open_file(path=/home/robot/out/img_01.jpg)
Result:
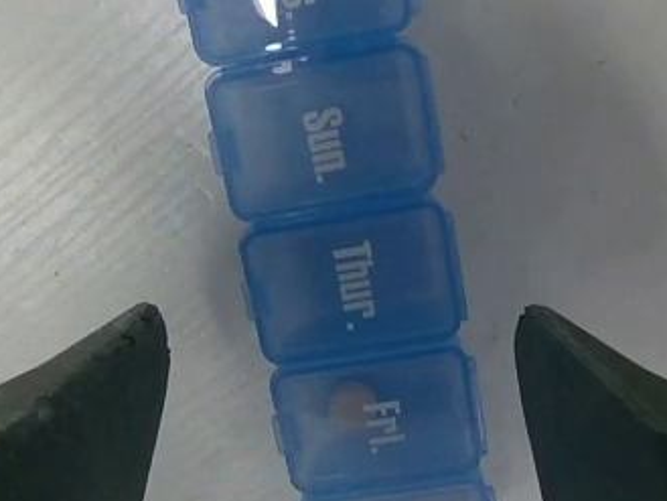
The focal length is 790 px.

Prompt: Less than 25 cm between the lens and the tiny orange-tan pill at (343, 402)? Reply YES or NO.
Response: YES.

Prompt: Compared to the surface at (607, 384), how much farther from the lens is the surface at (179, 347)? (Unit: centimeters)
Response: About 7.3 cm.

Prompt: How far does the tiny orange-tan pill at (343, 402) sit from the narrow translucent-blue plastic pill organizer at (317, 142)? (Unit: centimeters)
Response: About 5.0 cm.

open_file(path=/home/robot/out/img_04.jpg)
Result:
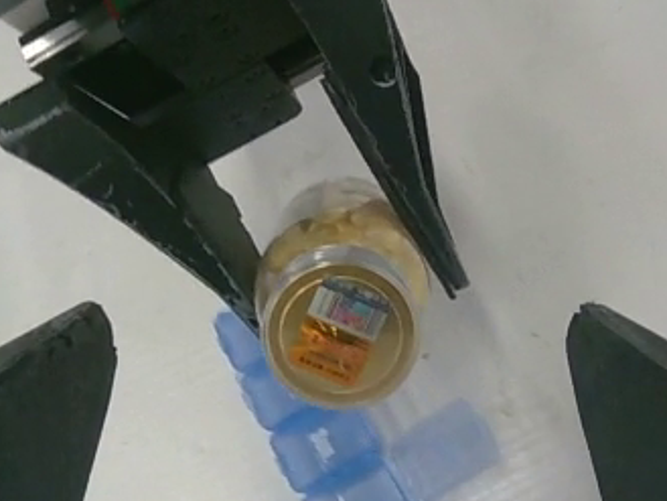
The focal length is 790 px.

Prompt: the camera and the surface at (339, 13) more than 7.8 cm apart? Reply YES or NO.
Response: YES.

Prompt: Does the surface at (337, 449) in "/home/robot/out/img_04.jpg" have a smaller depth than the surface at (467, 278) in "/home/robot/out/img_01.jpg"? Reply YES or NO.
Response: NO.

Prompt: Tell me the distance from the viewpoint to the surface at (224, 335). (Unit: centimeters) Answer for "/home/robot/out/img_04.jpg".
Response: About 34.4 cm.

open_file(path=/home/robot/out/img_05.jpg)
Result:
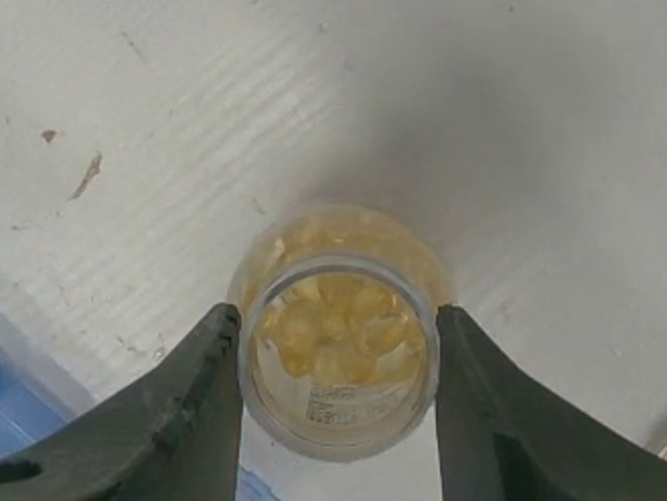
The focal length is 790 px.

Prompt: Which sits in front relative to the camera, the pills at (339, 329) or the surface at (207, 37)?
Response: The pills at (339, 329).

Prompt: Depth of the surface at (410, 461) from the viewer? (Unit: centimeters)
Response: About 24.8 cm.

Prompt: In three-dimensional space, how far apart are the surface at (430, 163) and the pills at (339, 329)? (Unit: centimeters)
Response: About 10.2 cm.

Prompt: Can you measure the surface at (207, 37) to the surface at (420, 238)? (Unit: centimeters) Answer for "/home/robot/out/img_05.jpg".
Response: About 8.6 cm.

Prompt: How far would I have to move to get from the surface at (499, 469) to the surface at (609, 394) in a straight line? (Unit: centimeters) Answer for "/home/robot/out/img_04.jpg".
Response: About 20.7 cm.

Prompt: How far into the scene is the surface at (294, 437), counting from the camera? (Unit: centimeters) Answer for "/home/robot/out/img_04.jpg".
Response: About 32.4 cm.

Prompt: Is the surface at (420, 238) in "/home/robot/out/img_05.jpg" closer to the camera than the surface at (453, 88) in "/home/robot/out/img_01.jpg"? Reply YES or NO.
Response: NO.

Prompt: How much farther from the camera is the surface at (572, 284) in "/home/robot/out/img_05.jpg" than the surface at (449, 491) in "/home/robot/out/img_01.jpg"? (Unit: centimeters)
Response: 7.9 cm.

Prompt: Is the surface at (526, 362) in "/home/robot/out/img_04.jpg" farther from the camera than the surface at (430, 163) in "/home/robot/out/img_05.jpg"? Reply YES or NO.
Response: YES.

